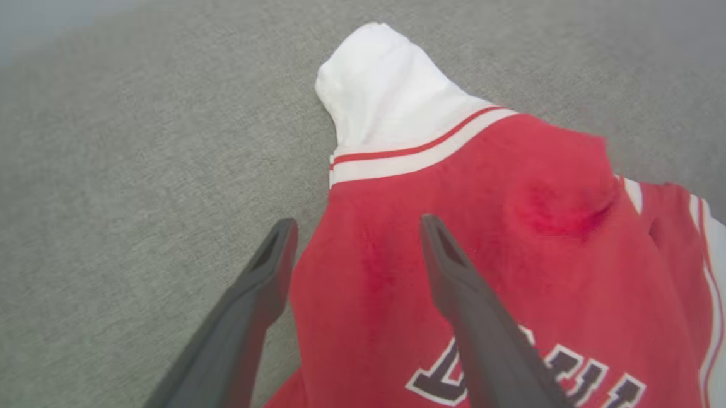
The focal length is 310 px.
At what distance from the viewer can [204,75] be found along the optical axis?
0.637ft

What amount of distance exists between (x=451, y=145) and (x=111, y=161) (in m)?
0.18

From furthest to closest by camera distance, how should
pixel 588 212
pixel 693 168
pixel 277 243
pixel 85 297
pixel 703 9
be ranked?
pixel 703 9 → pixel 693 168 → pixel 85 297 → pixel 588 212 → pixel 277 243

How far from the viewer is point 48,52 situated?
7.94 inches

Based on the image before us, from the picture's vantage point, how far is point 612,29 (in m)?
0.23

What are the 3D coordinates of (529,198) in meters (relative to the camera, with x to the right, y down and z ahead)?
(0.067, -0.002, 0.123)

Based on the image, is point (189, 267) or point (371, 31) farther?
point (371, 31)

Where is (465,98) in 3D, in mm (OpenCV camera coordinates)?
(56, -58, 168)

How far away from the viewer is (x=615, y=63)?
219mm

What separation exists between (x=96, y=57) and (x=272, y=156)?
0.14 metres

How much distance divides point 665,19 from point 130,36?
1.399 ft

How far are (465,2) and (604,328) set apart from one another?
231 millimetres

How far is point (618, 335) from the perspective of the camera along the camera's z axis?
12.3cm

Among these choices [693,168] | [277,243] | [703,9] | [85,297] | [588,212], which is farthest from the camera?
[703,9]

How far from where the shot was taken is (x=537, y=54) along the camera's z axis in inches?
8.43

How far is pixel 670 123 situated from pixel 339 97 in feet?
0.78

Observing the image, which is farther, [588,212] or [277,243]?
[588,212]

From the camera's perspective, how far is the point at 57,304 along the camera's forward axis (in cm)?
14.7

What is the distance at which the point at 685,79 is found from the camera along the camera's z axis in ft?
0.73

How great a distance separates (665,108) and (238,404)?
1.014 feet

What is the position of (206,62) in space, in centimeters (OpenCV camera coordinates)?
(-9.9, -9.0, 19.8)

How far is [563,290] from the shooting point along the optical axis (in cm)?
12.1
